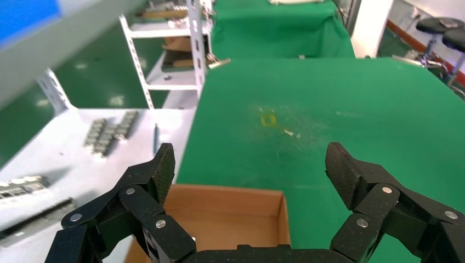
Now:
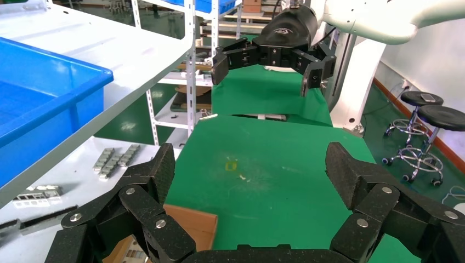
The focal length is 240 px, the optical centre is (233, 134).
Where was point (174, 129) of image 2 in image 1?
[169, 92]
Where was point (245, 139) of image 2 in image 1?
[275, 84]
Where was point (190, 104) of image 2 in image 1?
[196, 46]
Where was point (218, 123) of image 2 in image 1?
[235, 69]
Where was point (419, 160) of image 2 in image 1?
hidden
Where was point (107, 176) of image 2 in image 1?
[104, 154]
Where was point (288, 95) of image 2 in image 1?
[302, 31]
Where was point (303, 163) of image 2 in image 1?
[361, 105]
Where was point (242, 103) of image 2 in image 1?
[247, 49]
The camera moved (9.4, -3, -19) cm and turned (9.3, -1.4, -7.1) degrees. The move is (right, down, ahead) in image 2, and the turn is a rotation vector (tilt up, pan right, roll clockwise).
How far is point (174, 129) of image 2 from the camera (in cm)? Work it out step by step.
In image 1: (169, 92)
Lens distortion: small
With the camera's turn undone = (169, 92) rotated by (-9.3, 1.4, 7.1) degrees = (179, 124)
Shift in x = 179 − 174 = 5 px, too small to triangulate
Depth by eye ≈ 221.1 cm
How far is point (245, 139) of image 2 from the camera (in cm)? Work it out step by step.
In image 1: (275, 84)
Lens distortion: small
With the camera's turn undone = (275, 84) rotated by (-9.3, 1.4, 7.1) degrees = (284, 129)
Shift in x = 284 − 245 = 39 px
Pixels from centre = 284 − 233 = 51 px
Depth = (focal length × move right − pixels from centre × move ahead) ÷ shift = (240 × 9.4 − 51 × (-19)) ÷ 39 = (2256 − (-969)) ÷ 39 = 3225 ÷ 39 = 82.7 cm
